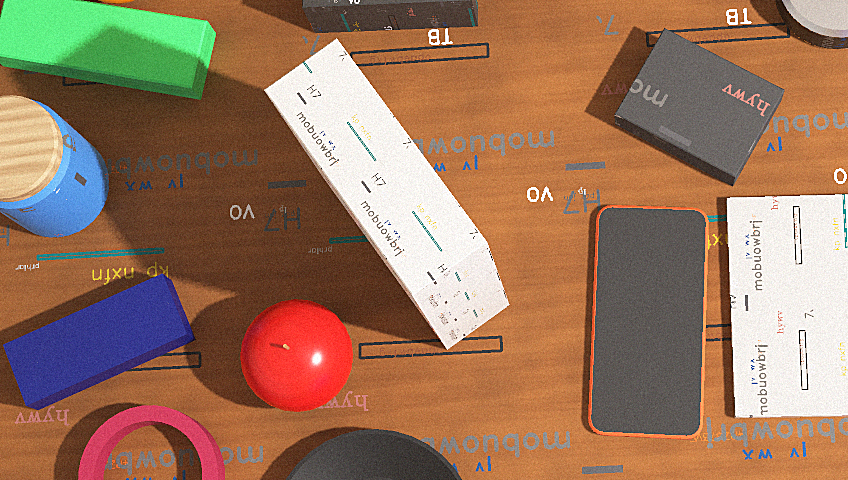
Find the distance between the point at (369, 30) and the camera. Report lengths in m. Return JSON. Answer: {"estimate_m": 1.3}
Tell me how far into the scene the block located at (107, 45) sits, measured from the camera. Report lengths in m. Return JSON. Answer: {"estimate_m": 1.3}
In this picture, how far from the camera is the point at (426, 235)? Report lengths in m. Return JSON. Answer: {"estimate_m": 1.1}
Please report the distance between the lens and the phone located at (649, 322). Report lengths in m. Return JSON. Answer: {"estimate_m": 1.3}
